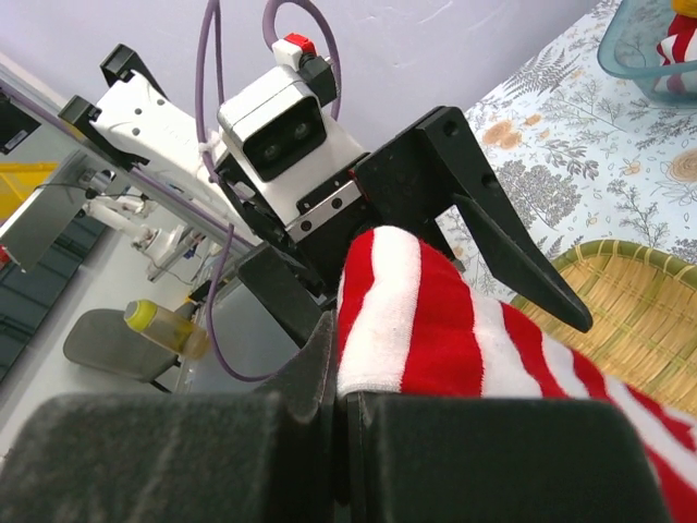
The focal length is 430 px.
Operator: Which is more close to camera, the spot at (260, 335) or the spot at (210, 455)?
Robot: spot at (210, 455)
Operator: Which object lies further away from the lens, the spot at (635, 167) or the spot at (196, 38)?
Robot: spot at (196, 38)
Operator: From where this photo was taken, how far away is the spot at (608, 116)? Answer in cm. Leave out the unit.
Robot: 48.6
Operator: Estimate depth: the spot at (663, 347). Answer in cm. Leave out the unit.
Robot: 30.7
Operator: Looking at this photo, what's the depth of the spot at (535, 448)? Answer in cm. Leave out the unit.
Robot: 3.2
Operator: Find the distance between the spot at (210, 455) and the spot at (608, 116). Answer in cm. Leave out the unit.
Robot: 58.0
